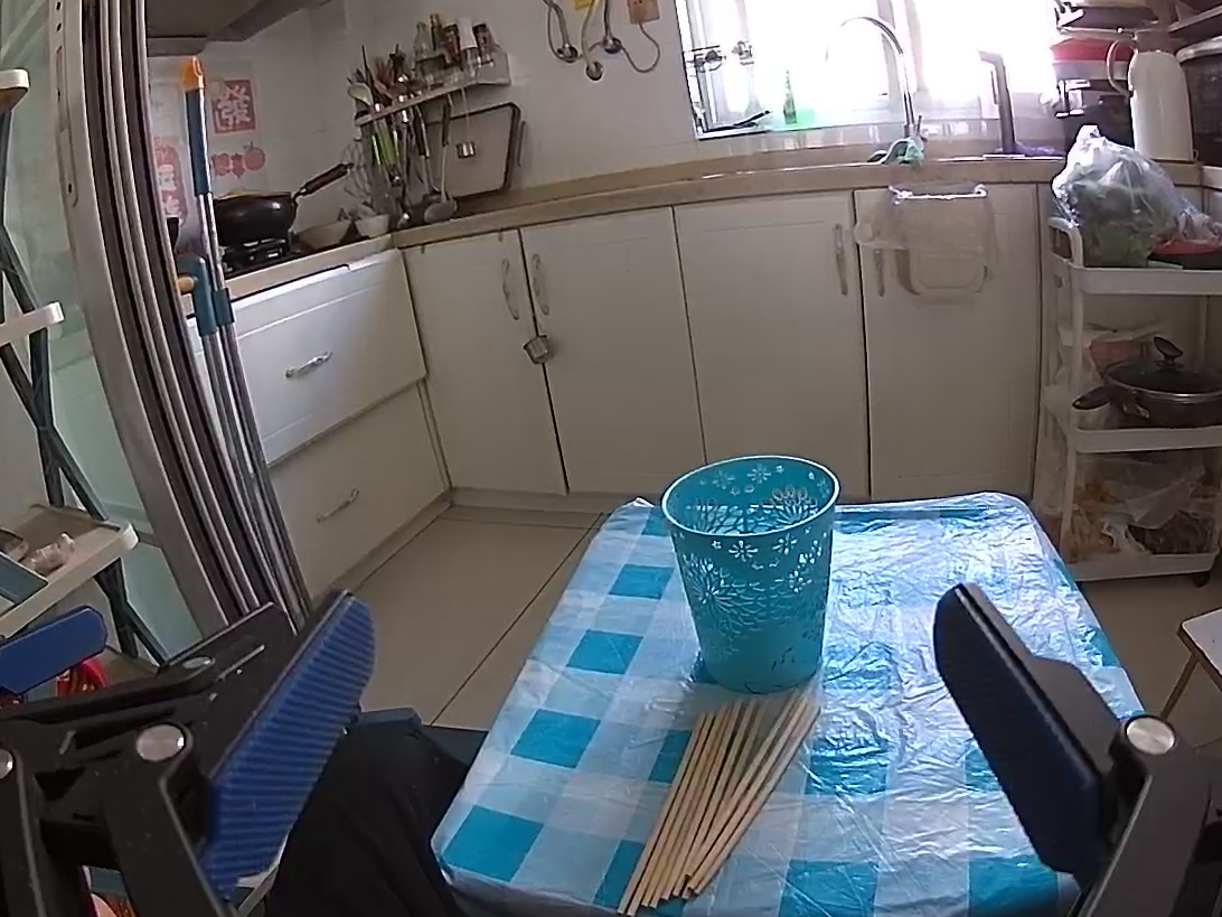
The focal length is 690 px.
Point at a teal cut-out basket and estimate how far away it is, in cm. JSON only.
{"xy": [769, 541], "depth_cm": 45.3}
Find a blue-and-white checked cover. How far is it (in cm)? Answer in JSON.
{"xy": [887, 899], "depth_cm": 30.6}
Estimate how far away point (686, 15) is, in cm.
171.6
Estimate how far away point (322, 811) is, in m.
0.355
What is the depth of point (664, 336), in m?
1.485
